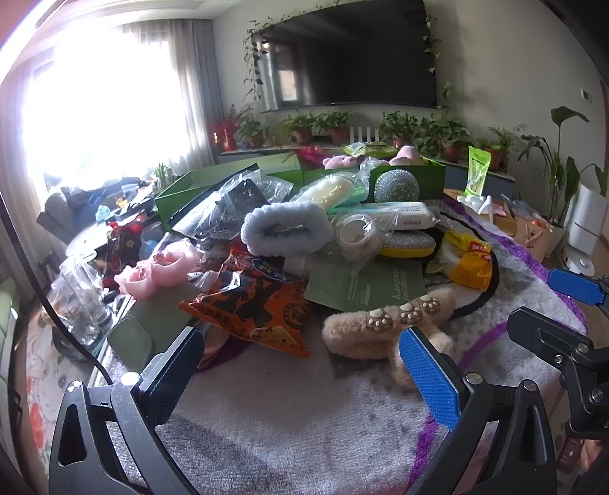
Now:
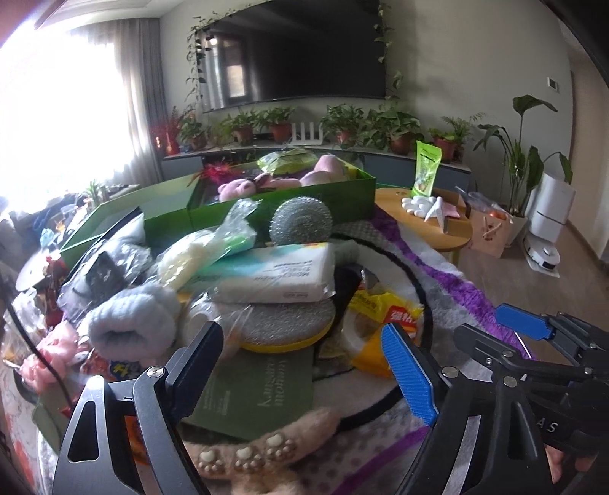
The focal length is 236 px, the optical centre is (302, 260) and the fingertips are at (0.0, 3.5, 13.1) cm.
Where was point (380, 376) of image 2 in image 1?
[469, 287]
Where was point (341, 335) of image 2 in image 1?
[442, 254]
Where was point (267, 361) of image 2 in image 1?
[393, 269]
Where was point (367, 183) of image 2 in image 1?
[438, 170]
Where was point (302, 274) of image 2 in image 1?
[415, 210]
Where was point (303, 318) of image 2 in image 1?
[419, 237]
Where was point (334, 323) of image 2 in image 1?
[434, 251]
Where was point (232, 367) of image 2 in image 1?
[369, 270]
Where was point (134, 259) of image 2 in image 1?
[279, 189]
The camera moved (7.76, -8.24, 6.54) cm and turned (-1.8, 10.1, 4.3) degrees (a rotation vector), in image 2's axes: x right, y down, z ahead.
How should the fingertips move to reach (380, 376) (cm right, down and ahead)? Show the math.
In image 1: (469, 287)
Lens distortion: too large to triangulate
Depth by eye ≈ 16.3 cm
Right of the camera ≈ 6.1 cm
Down from the camera ≈ 9.1 cm
Offset = (right, down, depth) - fingertips = (6.1, 9.1, 16.3) - (0.0, 3.5, 13.1) = (6.1, 5.6, 3.2) cm
Between the fingers? no
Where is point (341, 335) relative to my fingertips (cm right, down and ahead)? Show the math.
In image 1: (442, 254)
Lens distortion: large, but it has little effect on this depth
Corrected for the turn = (442, 254) rotated by (1.8, -10.1, -4.3) degrees = (390, 239)
Disparity in y = 239 - 335 = -96 px
Pixels from centre = 239 - 260 = -21 px
Depth = (focal length * move down - pixels from centre * move ahead) / disparity = (236 * (-8.24) - (-21) * 6.54) / (-96) = (-1944.64 - (-137.34)) / (-96) = -1807.3 / (-96) = 18.8 cm
Right of the camera ≈ 3.3 cm
Down from the camera ≈ 6.3 cm
Offset = (right, down, depth) - fingertips = (3.3, 6.3, 18.8) - (0.0, 3.5, 13.1) = (3.3, 2.8, 5.7) cm
Between the fingers? no
